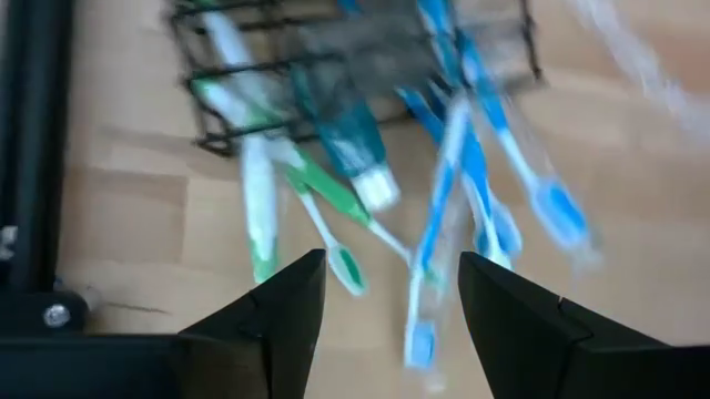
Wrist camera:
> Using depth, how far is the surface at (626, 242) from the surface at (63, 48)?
about 14 inches
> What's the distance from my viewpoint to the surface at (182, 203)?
about 8 inches
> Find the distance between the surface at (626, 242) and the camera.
about 10 inches
